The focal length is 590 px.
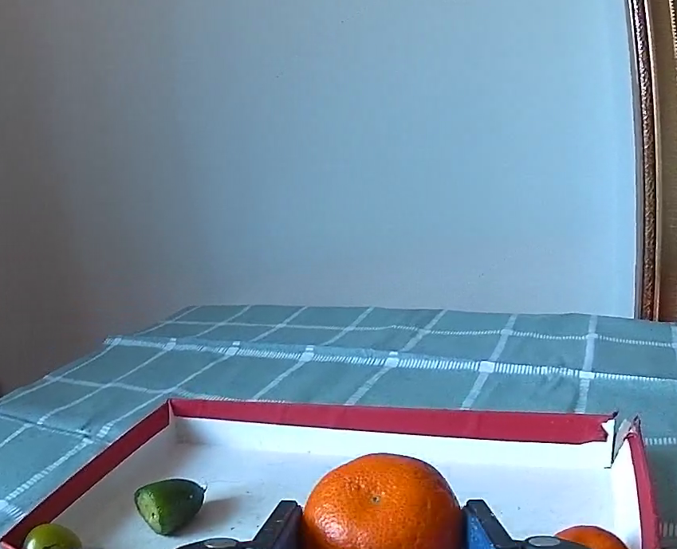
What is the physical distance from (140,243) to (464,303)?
0.554 metres

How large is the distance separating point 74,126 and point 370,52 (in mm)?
531

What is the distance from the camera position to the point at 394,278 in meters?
0.926

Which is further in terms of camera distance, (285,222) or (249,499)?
(285,222)

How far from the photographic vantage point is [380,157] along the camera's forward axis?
0.897m

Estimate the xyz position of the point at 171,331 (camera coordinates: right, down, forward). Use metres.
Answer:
(-0.214, 0.068, 0.743)

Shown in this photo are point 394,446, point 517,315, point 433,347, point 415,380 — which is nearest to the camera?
point 394,446

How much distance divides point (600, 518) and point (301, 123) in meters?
0.757

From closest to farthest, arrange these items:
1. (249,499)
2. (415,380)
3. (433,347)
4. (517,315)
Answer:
(249,499) < (415,380) < (433,347) < (517,315)

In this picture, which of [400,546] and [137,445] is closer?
[400,546]

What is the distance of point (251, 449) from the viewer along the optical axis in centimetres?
39.9

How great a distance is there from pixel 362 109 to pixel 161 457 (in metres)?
0.642

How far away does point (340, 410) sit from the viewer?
0.385 metres

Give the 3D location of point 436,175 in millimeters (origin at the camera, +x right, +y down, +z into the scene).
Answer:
(144, -151, 884)

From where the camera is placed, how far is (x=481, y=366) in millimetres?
519

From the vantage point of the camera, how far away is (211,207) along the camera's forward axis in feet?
3.168

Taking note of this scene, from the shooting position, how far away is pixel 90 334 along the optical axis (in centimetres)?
105.2

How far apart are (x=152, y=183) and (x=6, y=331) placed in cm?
45.4

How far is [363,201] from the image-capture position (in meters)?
0.914

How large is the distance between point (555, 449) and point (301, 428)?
0.549 ft

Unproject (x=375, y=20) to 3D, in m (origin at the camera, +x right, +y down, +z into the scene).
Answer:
(0.051, -0.392, 0.858)

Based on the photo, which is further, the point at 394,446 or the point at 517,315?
the point at 517,315

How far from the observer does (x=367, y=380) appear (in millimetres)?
520
